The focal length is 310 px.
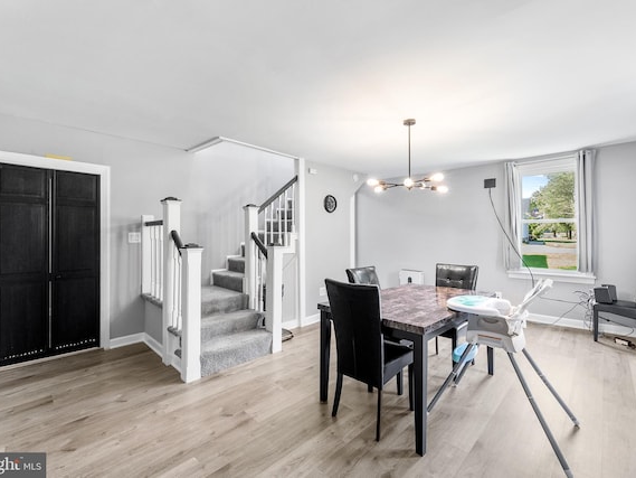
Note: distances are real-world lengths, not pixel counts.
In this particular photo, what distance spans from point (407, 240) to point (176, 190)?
390 cm

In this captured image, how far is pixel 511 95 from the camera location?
2.46m

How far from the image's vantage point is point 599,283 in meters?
3.91

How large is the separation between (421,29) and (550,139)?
2874mm

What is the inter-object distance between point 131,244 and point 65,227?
633 mm

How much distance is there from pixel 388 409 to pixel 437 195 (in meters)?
3.89

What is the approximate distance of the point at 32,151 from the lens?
314cm

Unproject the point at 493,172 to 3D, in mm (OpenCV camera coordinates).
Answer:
(2733, -1023, 4709)

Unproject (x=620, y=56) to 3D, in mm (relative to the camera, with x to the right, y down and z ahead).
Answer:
(1924, -1156, 1900)

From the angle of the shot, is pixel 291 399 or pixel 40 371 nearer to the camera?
pixel 291 399

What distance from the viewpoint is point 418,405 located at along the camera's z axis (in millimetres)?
1814

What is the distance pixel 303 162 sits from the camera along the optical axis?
4.47 metres

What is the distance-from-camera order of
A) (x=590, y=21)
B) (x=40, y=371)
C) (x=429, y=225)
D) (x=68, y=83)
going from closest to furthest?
(x=590, y=21) < (x=68, y=83) < (x=40, y=371) < (x=429, y=225)

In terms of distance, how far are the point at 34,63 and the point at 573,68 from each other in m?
3.64

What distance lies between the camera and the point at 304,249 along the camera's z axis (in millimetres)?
4464

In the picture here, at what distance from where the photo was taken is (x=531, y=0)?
147cm

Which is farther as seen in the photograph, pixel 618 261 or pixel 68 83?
pixel 618 261

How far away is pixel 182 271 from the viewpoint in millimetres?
2799

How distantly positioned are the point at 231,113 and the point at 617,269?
494 cm

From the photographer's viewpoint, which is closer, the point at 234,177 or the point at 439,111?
the point at 439,111

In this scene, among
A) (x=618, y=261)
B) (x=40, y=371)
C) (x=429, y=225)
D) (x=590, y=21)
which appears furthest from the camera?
(x=429, y=225)

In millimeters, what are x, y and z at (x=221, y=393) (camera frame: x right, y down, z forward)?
(-792, 1278, 2572)

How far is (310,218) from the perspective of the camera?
4.57 m
